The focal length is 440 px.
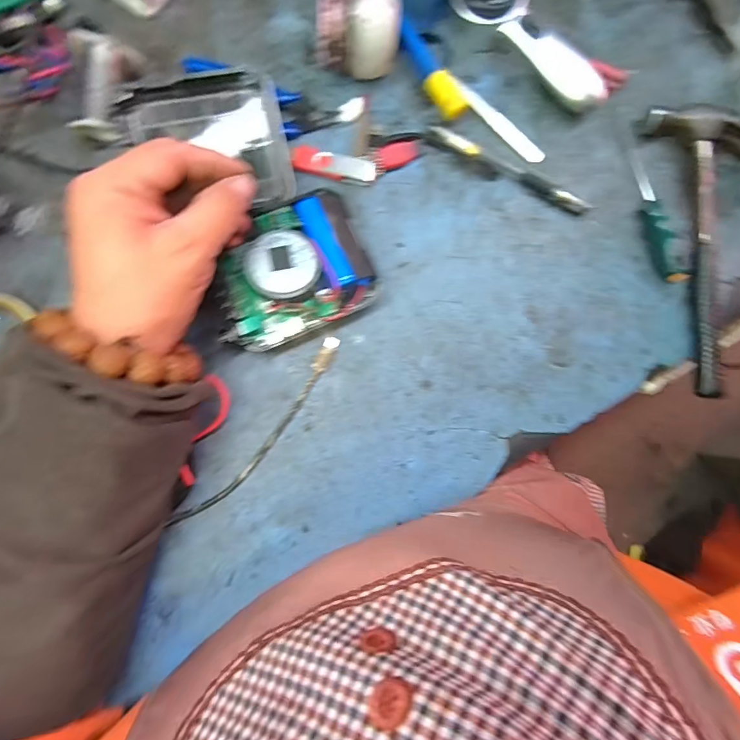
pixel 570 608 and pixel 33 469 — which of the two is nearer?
pixel 570 608

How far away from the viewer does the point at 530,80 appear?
14.51 inches

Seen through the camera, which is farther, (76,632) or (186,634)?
(186,634)

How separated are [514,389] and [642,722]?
0.721 ft

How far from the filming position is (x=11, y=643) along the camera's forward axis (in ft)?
0.745

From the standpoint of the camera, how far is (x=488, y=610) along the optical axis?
0.194 m

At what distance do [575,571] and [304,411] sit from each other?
0.665 feet

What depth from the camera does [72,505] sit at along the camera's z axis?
9.08 inches

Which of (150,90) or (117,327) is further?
(150,90)

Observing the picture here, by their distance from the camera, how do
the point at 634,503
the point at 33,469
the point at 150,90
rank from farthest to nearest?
1. the point at 634,503
2. the point at 150,90
3. the point at 33,469

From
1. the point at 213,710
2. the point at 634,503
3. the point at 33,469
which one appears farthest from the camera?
the point at 634,503

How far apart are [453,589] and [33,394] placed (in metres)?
0.222

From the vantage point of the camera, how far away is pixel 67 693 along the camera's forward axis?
0.831 ft

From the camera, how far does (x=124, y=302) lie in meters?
0.238

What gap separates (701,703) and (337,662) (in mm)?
138

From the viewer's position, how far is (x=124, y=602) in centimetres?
27.2

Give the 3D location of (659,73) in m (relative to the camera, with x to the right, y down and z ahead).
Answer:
(0.267, -0.272, 0.374)

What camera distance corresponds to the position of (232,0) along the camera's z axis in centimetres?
35.9

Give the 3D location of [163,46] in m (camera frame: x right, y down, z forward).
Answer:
(-0.168, -0.267, 0.356)

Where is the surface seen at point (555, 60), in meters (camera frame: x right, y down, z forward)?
(0.153, -0.256, 0.341)

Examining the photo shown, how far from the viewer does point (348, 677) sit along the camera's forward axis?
0.178 m

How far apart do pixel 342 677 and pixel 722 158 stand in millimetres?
491

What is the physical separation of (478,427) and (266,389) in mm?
165
